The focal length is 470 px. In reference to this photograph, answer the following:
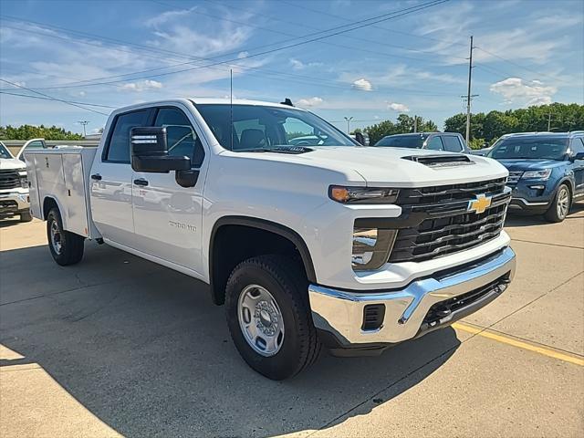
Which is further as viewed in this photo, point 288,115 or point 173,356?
point 288,115

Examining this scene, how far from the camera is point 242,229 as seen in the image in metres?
3.52

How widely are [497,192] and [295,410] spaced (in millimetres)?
2052

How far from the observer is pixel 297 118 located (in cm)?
459

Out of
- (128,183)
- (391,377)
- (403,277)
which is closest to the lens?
(403,277)

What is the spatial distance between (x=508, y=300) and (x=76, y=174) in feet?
16.3

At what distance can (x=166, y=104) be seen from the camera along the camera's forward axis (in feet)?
14.0

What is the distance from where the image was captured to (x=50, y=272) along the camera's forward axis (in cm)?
617

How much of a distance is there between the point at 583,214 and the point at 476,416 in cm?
913

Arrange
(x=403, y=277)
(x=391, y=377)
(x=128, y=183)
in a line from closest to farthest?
(x=403, y=277) < (x=391, y=377) < (x=128, y=183)

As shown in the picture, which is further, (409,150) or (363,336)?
(409,150)

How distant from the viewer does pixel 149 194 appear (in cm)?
416

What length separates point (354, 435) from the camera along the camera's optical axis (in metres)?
2.62

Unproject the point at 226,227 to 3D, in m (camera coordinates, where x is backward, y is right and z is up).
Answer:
(-3.47, -0.48, -0.06)

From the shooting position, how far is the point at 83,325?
14.1ft

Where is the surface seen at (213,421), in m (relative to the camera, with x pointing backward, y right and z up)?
(-2.79, -0.47, -1.20)

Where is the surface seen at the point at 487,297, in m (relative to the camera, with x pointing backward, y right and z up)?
(-3.15, 1.32, -0.53)

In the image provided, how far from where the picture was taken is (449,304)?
2.86 metres

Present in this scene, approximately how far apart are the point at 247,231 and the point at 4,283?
13.0ft

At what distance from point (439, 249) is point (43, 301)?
4.22 meters

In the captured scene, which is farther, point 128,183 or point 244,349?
point 128,183

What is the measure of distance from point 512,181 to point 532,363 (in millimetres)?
6434

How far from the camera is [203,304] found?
4824 mm
